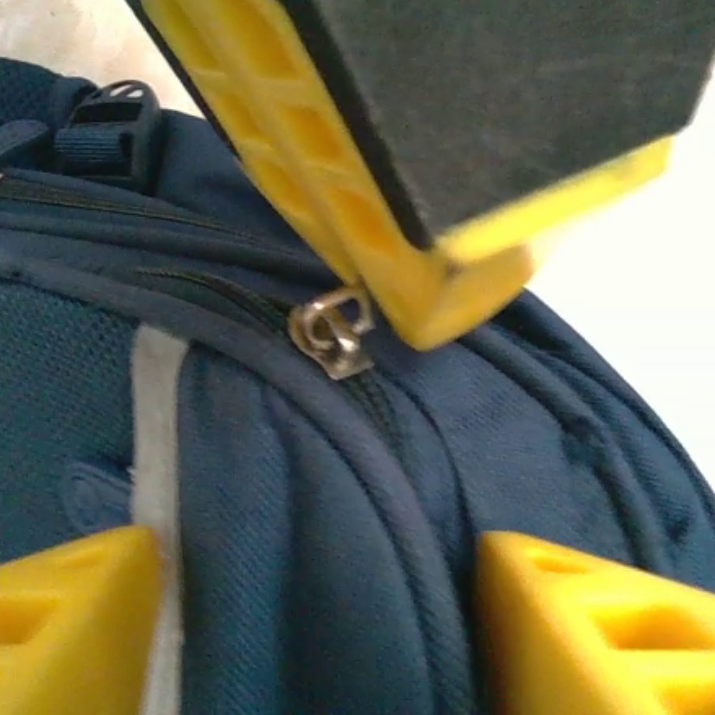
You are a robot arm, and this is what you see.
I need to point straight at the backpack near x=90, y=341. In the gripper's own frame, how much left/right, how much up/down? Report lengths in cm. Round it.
left 3 / up 3
